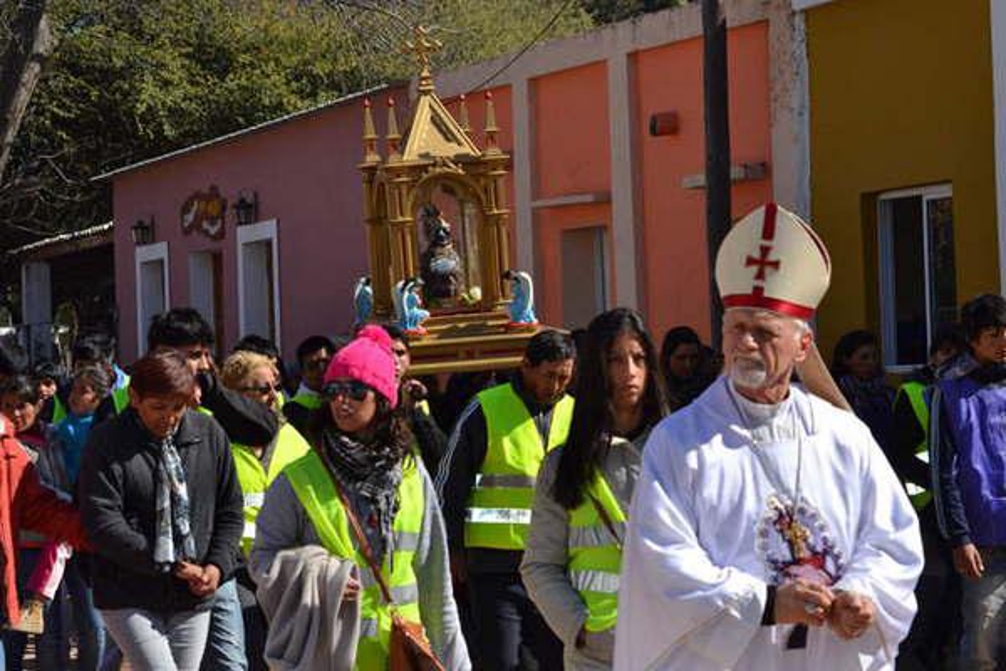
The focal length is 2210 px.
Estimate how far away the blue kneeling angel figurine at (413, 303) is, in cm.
1364.8
